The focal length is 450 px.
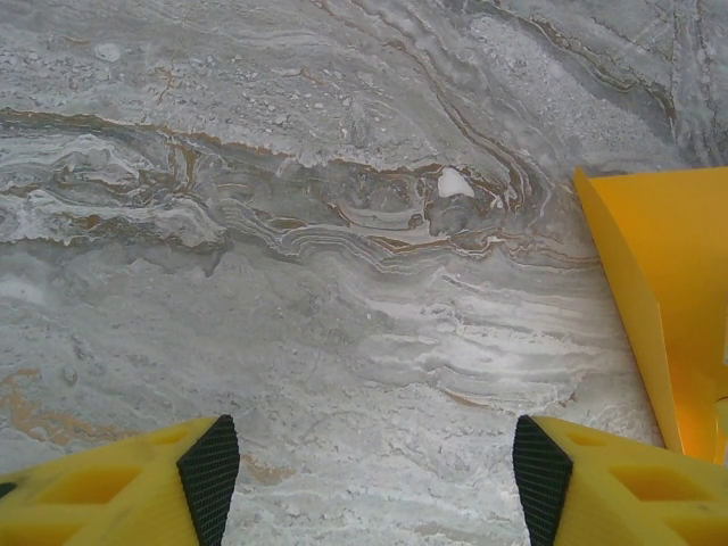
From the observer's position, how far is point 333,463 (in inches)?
7.30

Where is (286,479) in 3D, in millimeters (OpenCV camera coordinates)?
(-34, 83, 178)

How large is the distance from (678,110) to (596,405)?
0.235 metres

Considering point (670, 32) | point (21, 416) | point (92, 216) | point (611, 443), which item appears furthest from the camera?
point (670, 32)

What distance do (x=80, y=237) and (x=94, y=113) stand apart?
59mm

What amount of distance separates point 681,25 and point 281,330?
39.9cm

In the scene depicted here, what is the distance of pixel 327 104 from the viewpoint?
23.4cm

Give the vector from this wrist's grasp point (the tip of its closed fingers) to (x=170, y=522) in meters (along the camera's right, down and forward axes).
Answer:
(-0.031, 0.002, -0.028)

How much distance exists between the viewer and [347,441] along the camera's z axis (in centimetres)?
18.9

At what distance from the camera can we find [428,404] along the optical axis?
0.672 feet

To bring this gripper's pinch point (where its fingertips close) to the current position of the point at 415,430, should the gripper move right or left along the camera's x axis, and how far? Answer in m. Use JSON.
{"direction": "right", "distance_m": 0.019}

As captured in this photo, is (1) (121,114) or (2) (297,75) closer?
(1) (121,114)

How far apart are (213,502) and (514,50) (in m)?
0.305

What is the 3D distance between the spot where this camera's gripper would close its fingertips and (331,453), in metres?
0.103

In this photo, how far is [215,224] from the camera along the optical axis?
0.651 ft

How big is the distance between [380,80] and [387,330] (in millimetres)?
140

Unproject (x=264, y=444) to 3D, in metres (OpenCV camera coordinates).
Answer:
(-0.042, 0.069, 0.180)

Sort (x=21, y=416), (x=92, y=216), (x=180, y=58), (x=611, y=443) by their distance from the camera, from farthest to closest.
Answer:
(x=180, y=58)
(x=92, y=216)
(x=21, y=416)
(x=611, y=443)

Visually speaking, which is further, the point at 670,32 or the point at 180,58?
the point at 670,32

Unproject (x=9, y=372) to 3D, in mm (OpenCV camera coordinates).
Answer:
(-131, 36, 161)

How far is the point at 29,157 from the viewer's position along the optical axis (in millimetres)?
183

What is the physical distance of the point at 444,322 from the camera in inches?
8.61

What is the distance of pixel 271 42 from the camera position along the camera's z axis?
0.768 feet

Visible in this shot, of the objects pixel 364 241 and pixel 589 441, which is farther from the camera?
pixel 364 241

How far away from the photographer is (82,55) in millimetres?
202

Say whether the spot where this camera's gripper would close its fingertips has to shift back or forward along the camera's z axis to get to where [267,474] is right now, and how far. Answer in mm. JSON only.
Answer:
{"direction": "forward", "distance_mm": 84}

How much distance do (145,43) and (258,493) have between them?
0.211 metres
